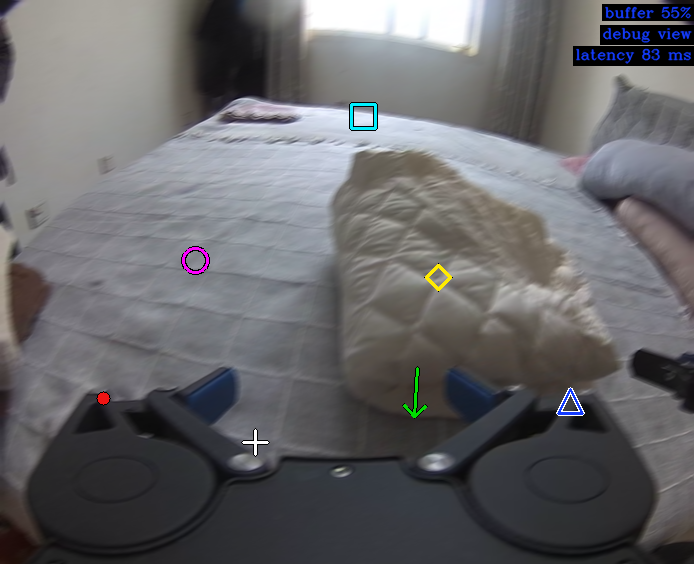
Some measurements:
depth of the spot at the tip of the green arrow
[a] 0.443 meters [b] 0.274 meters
b
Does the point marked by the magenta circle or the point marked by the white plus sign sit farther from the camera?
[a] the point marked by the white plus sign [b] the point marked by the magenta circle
b
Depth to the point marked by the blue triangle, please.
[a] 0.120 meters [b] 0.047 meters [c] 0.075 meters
c
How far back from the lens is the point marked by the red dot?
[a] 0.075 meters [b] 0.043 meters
a
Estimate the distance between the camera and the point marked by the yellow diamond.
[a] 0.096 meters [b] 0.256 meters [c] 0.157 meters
b
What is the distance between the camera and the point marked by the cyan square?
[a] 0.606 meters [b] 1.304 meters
b
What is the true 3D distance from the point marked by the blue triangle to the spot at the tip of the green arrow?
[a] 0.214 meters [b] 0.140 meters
a
